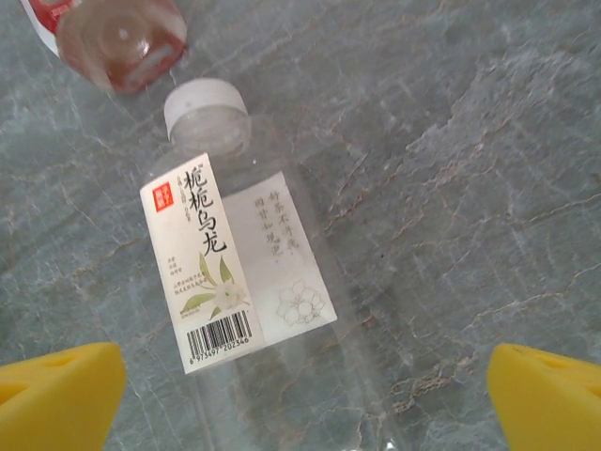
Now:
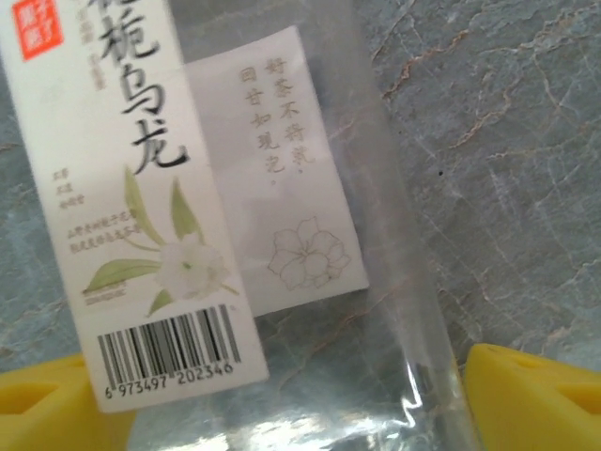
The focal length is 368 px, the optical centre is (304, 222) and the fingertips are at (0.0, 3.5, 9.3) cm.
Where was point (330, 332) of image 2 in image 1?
[314, 356]
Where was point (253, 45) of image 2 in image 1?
[260, 185]
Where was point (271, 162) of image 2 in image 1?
[275, 249]
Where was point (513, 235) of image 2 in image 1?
[429, 295]
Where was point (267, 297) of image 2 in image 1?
[276, 331]
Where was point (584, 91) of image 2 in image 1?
[468, 206]
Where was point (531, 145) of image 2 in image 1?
[437, 238]
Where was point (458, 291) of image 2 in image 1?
[396, 331]
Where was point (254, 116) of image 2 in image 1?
[263, 224]
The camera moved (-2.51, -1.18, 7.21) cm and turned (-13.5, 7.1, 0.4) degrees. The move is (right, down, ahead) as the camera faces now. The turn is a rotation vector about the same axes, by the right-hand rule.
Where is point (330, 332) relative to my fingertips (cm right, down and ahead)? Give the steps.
In image 1: (314, 356)
Lens distortion: small
Corrected for the turn = (314, 356) rotated by (13.5, -7.1, -0.4) degrees = (269, 264)
Disparity in y = 264 - 332 = -68 px
Pixels from centre = 264 - 222 = 42 px
Depth = (focal length * move down - pixels from centre * move ahead) / disparity = (368 * (-1.18) - 42 * 7.21) / (-68) = (-434.24 - 302.82) / (-68) = -737.06 / (-68) = 10.8 cm
Right of the camera = (x - centre x) * depth / focal length = (330 - 304) * 10.8 / 368 = 0.8 cm
Down from the camera = (y - centre y) * depth / focal length = (332 - 222) * 10.8 / 368 = 3.2 cm
From the fingertips = (right, down, depth) - fingertips = (0.8, 3.2, 10.8) - (0.0, 3.5, 9.3) = (0.8, -0.3, 1.5) cm
Between the fingers? maybe
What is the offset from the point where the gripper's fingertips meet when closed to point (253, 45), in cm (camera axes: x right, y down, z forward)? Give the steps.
In image 1: (260, 185)
Lens distortion: small
Corrected for the turn = (260, 185) rotated by (13.5, -7.1, -0.4) degrees = (208, 92)
Disparity in y = 92 - 45 = 47 px
Pixels from centre = 92 - 222 = -130 px
Depth = (focal length * move down - pixels from centre * move ahead) / disparity = (368 * (-1.18) - (-130) * 7.21) / 47 = (-434.24 - (-937.3)) / 47 = 503.06 / 47 = 10.7 cm
Right of the camera = (x - centre x) * depth / focal length = (253 - 304) * 10.7 / 368 = -1.5 cm
Down from the camera = (y - centre y) * depth / focal length = (45 - 222) * 10.7 / 368 = -5.1 cm
From the fingertips = (right, down, depth) - fingertips = (-1.5, -5.1, 10.7) - (0.0, 3.5, 9.3) = (-1.5, -8.6, 1.4) cm
Between the fingers? no
